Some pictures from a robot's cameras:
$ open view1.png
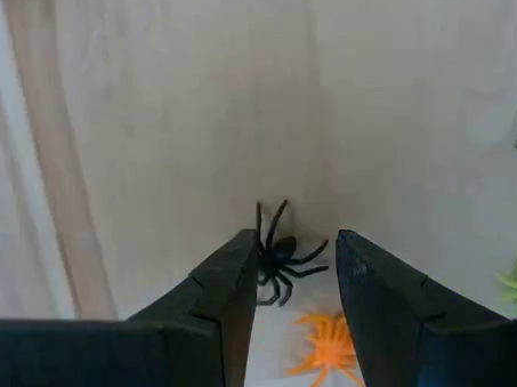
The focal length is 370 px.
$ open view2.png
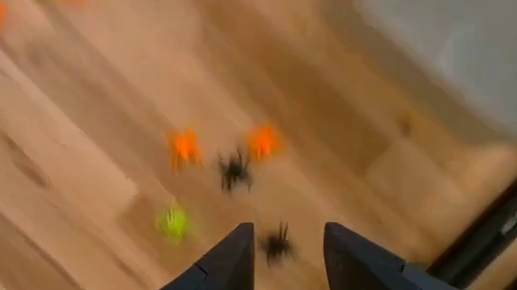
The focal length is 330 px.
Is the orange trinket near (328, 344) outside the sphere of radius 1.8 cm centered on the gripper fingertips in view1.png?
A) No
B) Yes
B
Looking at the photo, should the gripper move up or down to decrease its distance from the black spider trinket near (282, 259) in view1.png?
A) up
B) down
B
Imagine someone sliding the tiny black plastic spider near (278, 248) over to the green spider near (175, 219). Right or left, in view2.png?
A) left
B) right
A
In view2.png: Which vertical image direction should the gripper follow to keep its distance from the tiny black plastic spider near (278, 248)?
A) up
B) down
A
